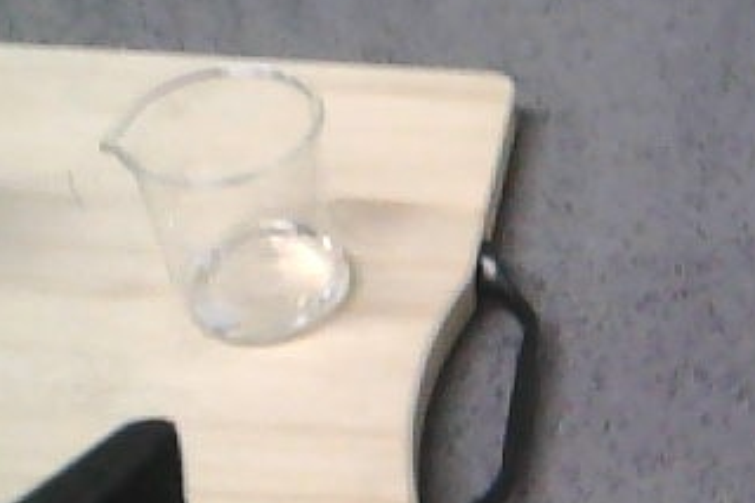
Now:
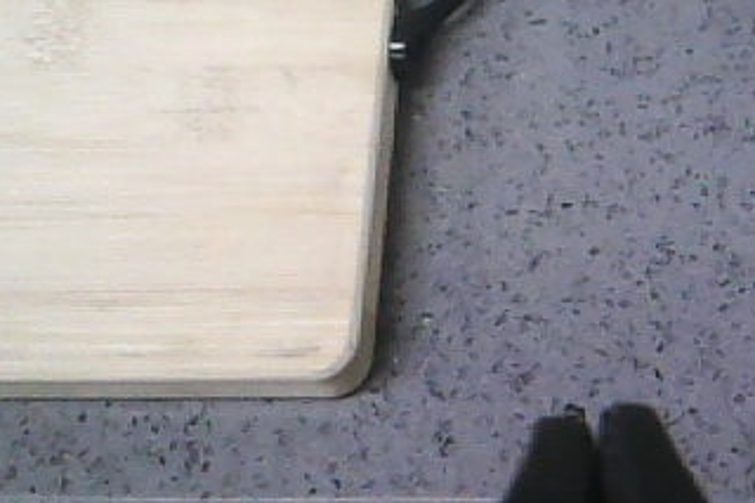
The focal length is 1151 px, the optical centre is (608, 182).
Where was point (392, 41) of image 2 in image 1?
out of view
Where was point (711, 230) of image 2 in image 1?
out of view
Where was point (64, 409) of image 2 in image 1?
out of view
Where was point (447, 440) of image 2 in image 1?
out of view
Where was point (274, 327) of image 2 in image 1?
out of view
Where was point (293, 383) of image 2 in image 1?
out of view
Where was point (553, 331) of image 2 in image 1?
out of view
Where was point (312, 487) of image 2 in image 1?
out of view
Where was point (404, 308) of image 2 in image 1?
out of view
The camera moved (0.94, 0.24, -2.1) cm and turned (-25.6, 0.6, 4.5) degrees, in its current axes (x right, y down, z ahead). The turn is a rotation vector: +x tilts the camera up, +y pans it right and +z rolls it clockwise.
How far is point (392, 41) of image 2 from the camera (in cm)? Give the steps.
Match in image 1: out of view, so can't triangulate
Estimated depth ~ 29.4 cm
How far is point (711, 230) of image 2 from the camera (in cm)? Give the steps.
Match in image 1: out of view, so can't triangulate
Estimated depth ~ 28.3 cm
